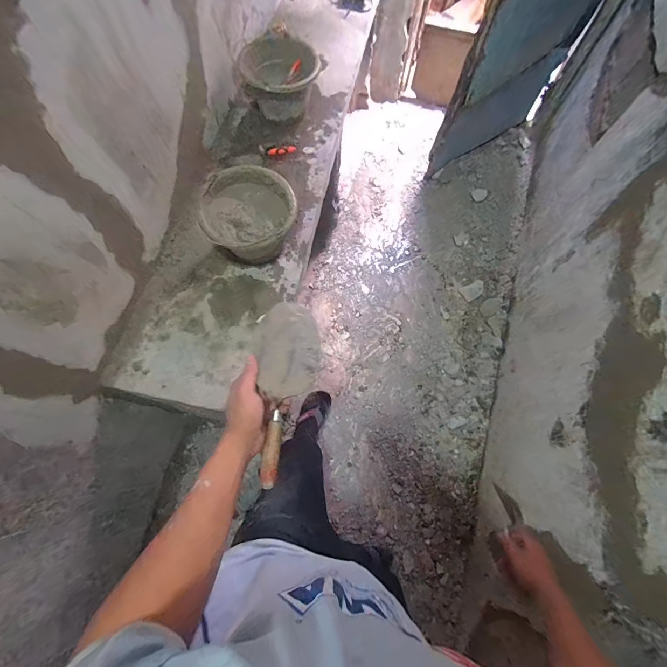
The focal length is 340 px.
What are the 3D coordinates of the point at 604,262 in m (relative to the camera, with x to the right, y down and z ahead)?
(0.770, -0.202, 0.961)

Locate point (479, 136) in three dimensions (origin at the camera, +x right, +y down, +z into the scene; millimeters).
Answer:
(726, -981, 1683)

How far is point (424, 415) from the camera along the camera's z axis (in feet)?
4.590

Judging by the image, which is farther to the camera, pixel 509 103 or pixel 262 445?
pixel 509 103

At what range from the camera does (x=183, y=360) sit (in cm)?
88.0

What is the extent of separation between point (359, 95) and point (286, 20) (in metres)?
0.685

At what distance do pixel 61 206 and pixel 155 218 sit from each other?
0.904 feet

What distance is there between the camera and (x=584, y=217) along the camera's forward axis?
3.739 ft

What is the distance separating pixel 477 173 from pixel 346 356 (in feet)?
4.100

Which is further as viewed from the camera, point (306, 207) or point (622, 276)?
point (306, 207)

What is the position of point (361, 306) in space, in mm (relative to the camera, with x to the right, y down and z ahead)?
(130, -125, 1587)

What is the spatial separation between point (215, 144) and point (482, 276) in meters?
1.256

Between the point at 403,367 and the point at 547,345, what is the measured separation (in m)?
0.549

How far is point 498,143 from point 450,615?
7.342ft

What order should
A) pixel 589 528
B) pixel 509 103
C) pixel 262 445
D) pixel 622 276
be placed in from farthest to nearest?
pixel 509 103 → pixel 622 276 → pixel 589 528 → pixel 262 445

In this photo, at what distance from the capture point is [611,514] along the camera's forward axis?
68.5 centimetres

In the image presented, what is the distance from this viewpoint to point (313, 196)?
1.080 m

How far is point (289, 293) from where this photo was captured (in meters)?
0.975

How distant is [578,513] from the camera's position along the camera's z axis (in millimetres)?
769

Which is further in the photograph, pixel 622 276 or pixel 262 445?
pixel 622 276

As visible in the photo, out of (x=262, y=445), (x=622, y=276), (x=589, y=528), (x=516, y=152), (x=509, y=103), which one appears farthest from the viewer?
(x=516, y=152)

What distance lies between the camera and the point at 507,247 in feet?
5.360

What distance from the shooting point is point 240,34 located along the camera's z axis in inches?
45.17
